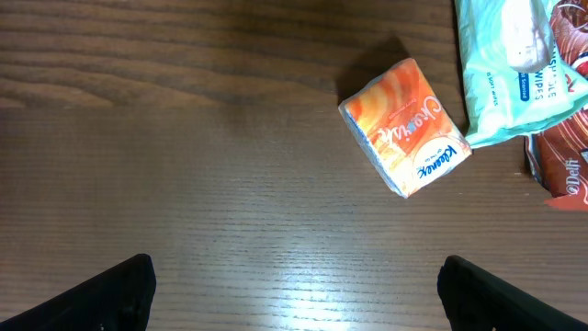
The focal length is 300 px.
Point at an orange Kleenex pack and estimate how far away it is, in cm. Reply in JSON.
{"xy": [413, 143], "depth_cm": 18.1}
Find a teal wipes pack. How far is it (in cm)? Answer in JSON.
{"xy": [519, 102], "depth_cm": 17.9}
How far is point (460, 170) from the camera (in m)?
0.216
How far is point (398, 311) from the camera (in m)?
0.230
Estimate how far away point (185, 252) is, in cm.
22.0
